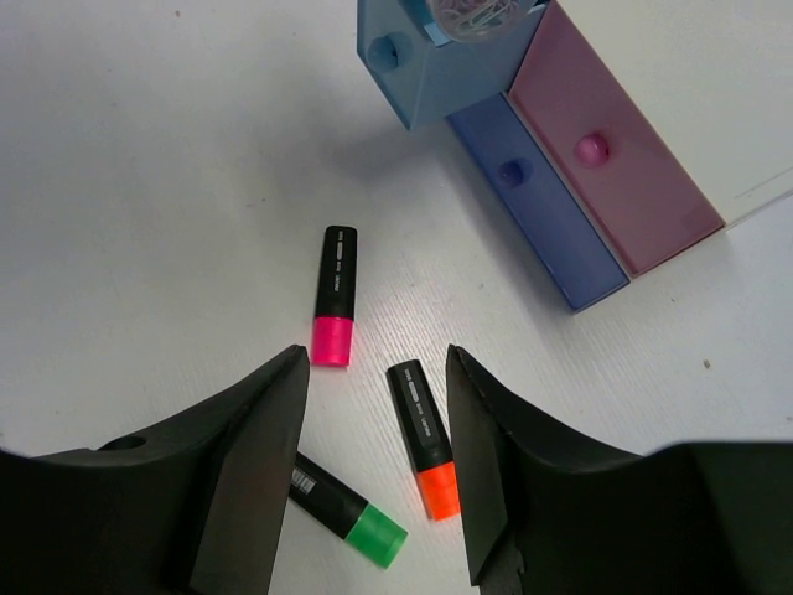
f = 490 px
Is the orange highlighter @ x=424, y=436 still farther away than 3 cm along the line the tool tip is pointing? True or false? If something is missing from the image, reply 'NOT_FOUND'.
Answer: True.
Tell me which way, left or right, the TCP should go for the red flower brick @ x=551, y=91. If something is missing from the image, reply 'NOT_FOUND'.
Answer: NOT_FOUND
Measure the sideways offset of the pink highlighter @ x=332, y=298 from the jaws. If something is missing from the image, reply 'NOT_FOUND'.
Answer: Roughly 4.0 cm left for the pink highlighter @ x=332, y=298.
